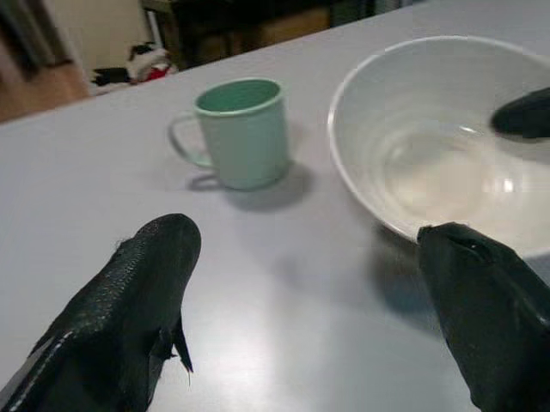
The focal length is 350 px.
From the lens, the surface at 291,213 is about 29.2 cm away.
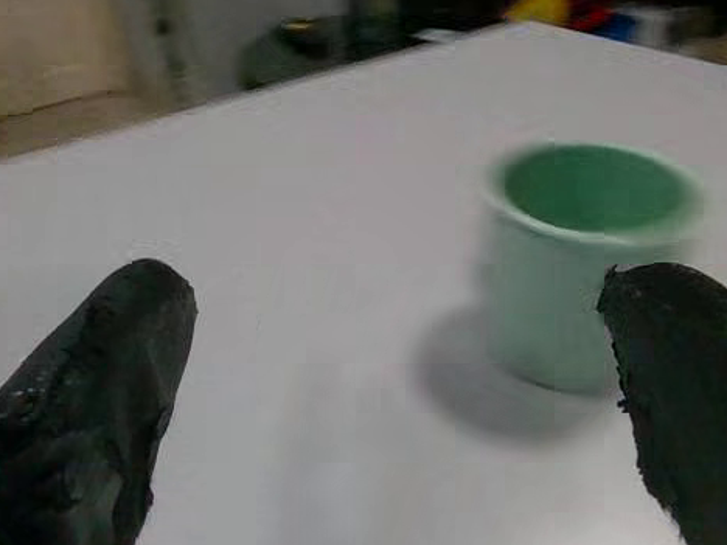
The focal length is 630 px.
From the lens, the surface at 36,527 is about 6.2 cm away.
